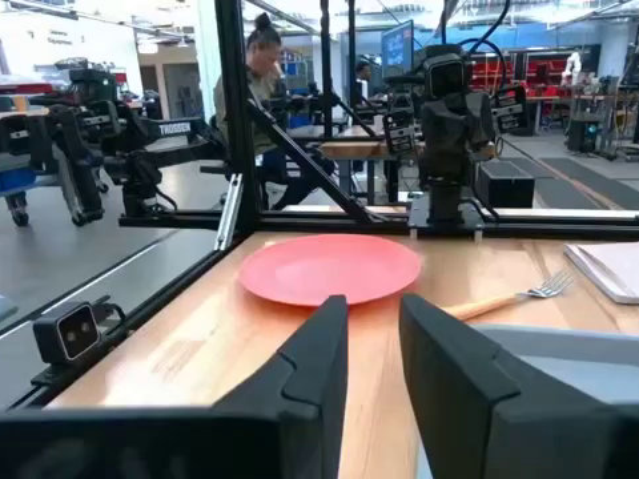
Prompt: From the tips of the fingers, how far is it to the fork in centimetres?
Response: 43.2 centimetres

